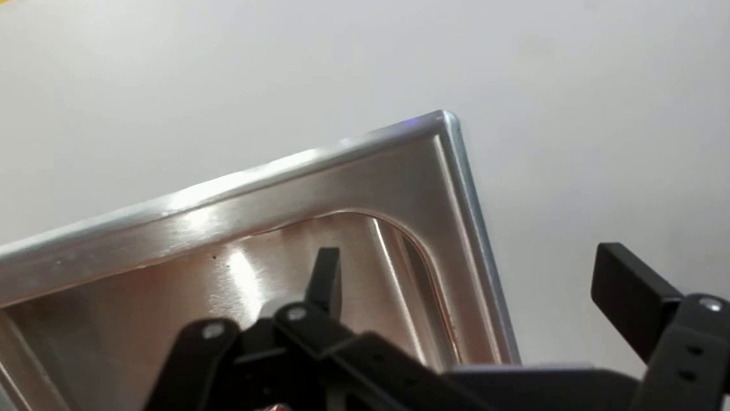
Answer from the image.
Question: If you measured from the camera, would the spot at (652, 324) or the spot at (27, 48) be closer? Answer in a sentence.
Answer: Pretty sure it's the spot at (652, 324).

Question: Taking the spot at (347, 15) as the closer one, how much farther is the spot at (284, 284)? No need to be exact. Answer in a sentence.
Answer: Depth difference is 5 cm.

Question: Along the viewing direction, how far away is the spot at (265, 97)? No need to be exact. Tell me briefly.
Answer: 23 cm.

Question: Depth reading at the spot at (1, 41)? No need to be exact. Tell me briefly.
Answer: 24 cm.

Question: Can you tell how far the spot at (466, 296) is from the camera? No need to be exact. Tell me briefly.
Answer: 25 cm, roughly.

